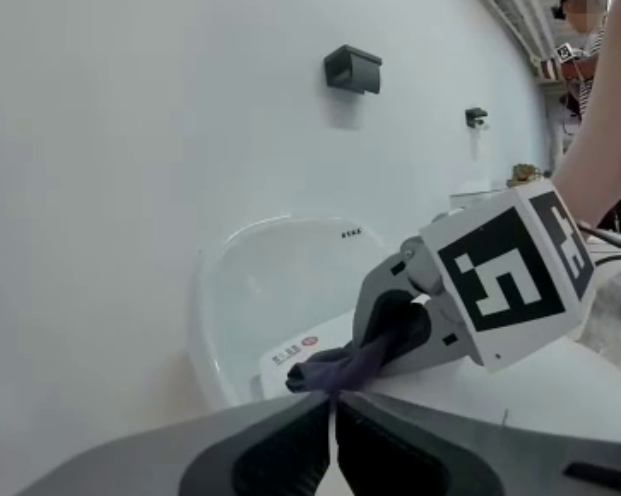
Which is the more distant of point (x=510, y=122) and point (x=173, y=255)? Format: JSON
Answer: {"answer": "point (x=510, y=122)"}
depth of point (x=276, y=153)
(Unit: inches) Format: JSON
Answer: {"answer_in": 26.5}
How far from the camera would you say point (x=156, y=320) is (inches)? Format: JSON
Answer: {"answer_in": 21.2}
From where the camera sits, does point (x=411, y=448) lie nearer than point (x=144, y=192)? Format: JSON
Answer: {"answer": true}
